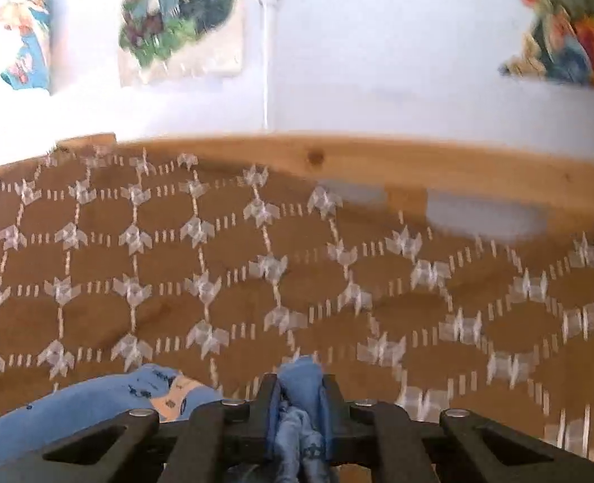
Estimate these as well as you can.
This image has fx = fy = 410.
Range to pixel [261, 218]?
17.8 in
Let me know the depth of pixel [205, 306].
15.2 in
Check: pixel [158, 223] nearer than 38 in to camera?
yes
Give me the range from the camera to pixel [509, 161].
15.2 in
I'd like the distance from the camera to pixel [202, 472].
2.4 in
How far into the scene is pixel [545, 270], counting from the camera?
12.9 in
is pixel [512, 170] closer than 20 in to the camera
yes
